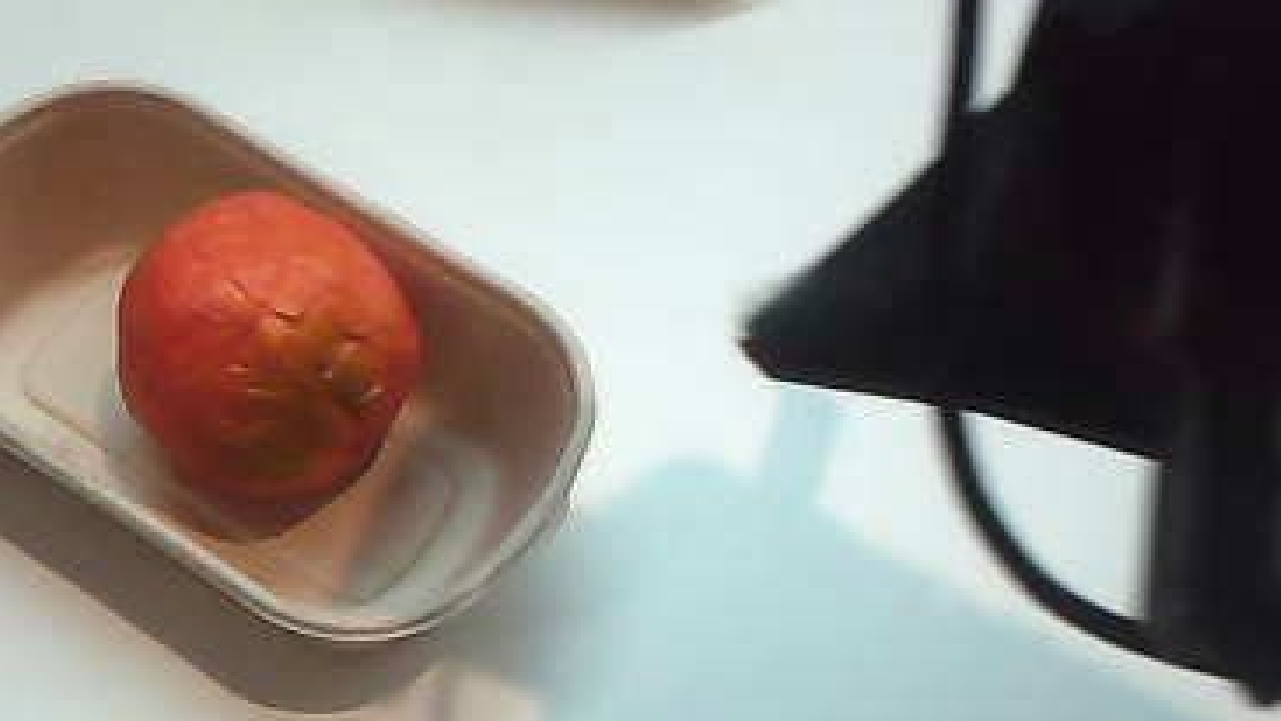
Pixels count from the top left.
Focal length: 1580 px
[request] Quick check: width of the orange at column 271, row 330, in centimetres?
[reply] Roughly 7.5 centimetres.
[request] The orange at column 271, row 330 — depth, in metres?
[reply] Estimated at 0.374 metres.
